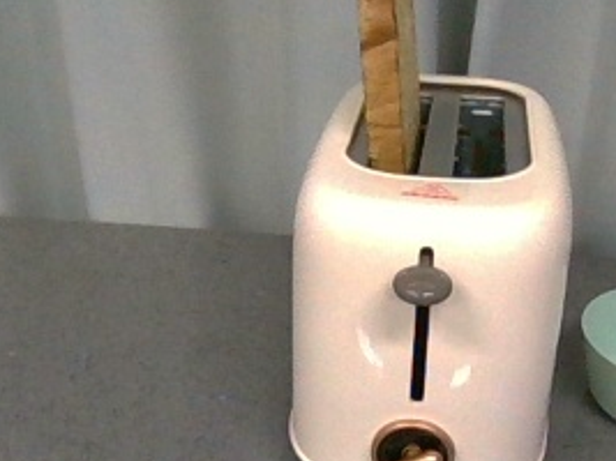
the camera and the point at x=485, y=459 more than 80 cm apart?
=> no
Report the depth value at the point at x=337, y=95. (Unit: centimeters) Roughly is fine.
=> 68 cm
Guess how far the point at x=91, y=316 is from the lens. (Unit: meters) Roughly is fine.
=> 0.63 m
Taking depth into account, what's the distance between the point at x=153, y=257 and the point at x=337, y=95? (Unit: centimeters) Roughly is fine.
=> 19 cm
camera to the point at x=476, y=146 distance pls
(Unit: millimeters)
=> 482 mm
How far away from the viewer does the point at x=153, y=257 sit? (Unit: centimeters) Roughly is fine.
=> 72 cm
